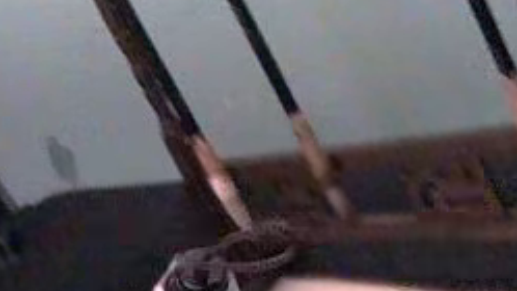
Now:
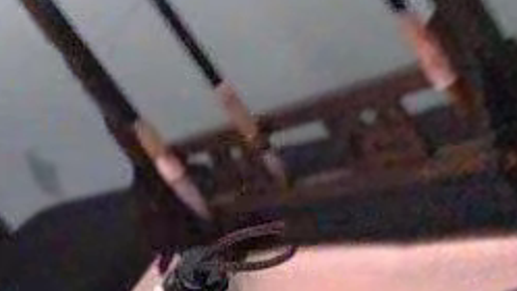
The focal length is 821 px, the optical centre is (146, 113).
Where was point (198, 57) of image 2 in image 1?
[277, 84]
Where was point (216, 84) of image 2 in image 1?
[291, 113]
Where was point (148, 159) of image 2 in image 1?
[200, 173]
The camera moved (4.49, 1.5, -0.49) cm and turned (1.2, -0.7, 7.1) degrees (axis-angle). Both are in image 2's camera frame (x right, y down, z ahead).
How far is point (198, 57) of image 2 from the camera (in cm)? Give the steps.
Match in image 1: (277, 84)
Lens distortion: small
Corrected for the turn = (277, 84) rotated by (-1.2, 0.7, -7.1) degrees = (284, 85)
Parallax in x = 284 − 198 = 86 px
Pixels from centre = 284 − 146 = 138 px
Depth = (focal length × move right − pixels from centre × move ahead) / parallax = (821 × 4.49 − 138 × (-0.49)) / 86 = (3686.29 − (-67.62)) / 86 = 3753.91 / 86 = 43.7 cm
